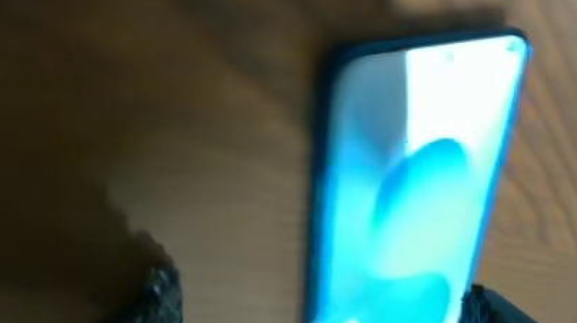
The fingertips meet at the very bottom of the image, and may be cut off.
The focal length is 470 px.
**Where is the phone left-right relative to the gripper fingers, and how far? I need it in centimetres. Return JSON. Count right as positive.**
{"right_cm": 2.5}

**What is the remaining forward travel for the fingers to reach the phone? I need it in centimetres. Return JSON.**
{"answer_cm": 3.7}

